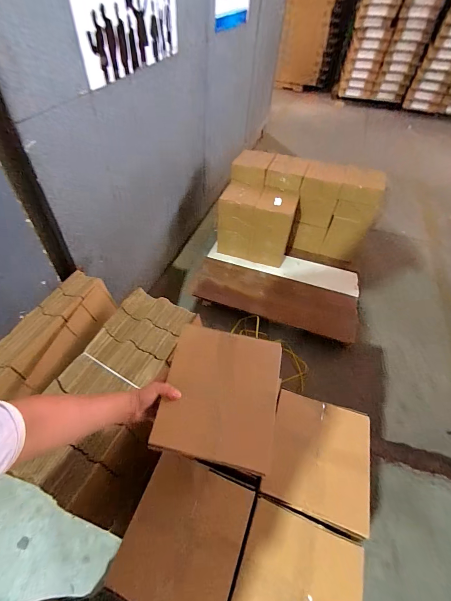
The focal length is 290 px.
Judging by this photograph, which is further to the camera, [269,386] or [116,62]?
[116,62]

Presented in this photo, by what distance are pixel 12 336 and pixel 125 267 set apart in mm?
803

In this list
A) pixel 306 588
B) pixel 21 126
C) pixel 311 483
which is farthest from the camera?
pixel 21 126

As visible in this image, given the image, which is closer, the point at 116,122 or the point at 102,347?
the point at 102,347

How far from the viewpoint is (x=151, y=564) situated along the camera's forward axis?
0.58 m

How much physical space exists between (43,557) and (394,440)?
5.295ft

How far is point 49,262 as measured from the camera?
1051mm

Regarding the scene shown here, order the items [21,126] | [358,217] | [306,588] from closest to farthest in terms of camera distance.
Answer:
[306,588], [21,126], [358,217]

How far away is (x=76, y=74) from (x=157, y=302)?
0.86 m

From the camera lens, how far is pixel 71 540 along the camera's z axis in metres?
0.96

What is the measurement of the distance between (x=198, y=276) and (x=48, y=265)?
1142 millimetres

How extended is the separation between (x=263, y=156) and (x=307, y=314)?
1.09 m

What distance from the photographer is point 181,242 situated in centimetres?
232.0

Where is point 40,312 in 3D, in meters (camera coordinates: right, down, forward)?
(-0.699, 0.046, 1.026)

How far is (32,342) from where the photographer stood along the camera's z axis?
974 millimetres

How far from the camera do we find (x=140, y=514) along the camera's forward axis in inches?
25.03

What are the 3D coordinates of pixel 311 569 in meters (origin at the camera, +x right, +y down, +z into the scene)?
(0.169, 0.544, 0.602)

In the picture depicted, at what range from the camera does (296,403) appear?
31.78 inches

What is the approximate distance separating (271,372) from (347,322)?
123.5 centimetres

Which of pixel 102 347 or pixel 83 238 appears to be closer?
pixel 102 347

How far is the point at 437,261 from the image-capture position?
2.43 metres

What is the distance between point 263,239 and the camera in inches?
82.19

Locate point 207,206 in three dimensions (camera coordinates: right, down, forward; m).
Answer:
(-0.169, -0.802, 2.472)
